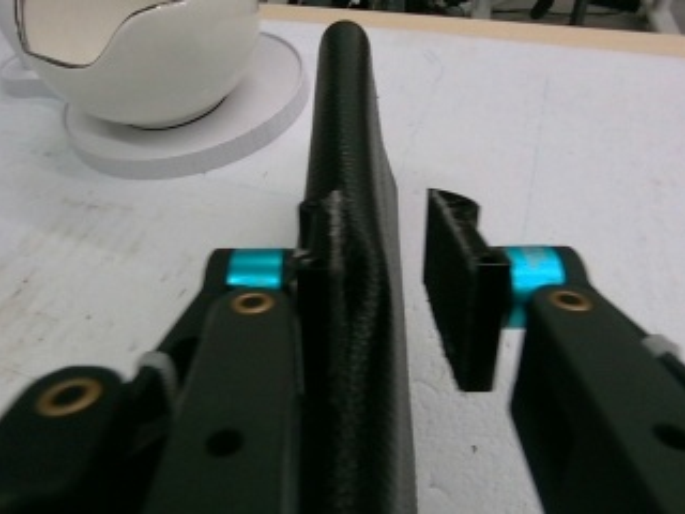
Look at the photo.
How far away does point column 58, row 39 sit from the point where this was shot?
10.7 inches.
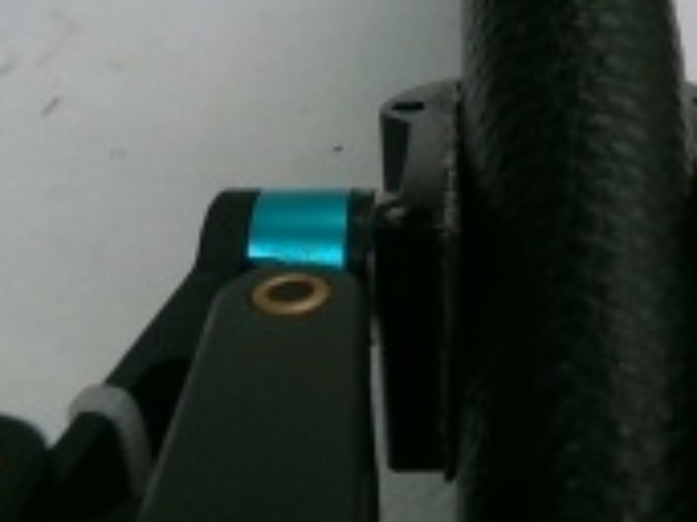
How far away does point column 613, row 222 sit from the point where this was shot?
3.4 inches.
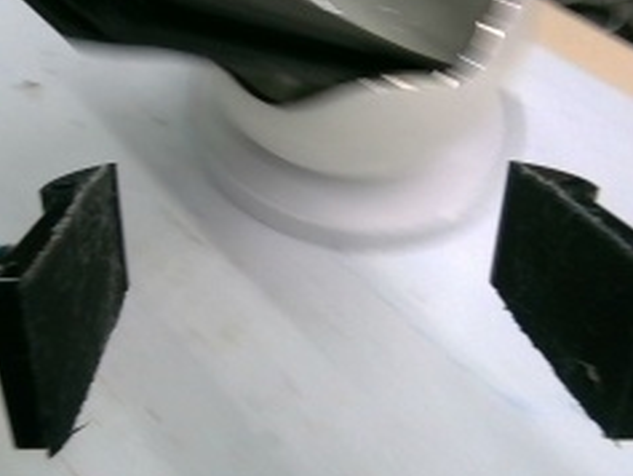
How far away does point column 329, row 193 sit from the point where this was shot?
10.4 inches.
